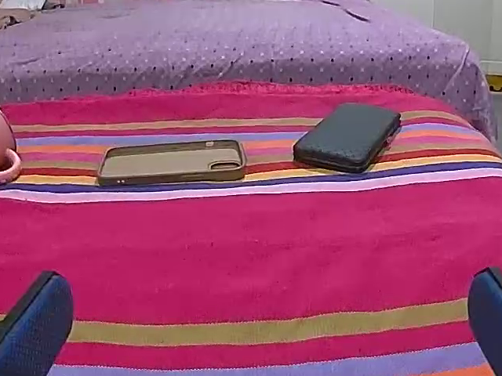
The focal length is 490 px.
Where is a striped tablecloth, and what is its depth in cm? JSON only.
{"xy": [267, 236], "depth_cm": 36.4}
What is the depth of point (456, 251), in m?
0.334
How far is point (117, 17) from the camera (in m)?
1.955
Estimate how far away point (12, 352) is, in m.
0.081
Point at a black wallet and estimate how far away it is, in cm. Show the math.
Pixel: (346, 139)
Opposite edges: (309, 130), (388, 143)
Apparent size = sqrt((388 - 309)^2 + (143 - 130)^2) = 80 px
True size: about 8.7 cm
Depth = focal length * true size / apparent size = 490 * 8.7 / 80 = 53.3 cm
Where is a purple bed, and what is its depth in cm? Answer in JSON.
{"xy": [188, 41], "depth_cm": 131.1}
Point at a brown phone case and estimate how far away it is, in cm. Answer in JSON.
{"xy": [173, 161], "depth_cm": 49.7}
